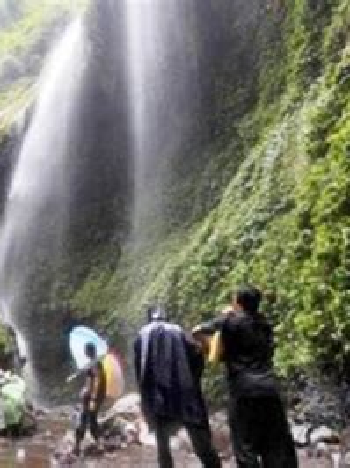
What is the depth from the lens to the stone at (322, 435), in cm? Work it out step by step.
Opposite edges: (308, 436), (339, 435)
True span parallel to the image plane ≈ 34.2 cm
Span in the image = √((339 - 308)² + (436 - 435)²) = 31 px
Focal length ≈ 900 px
Depth = focal length · true span / span in the image = 900 · 34.2 / 31 = 992.9 cm
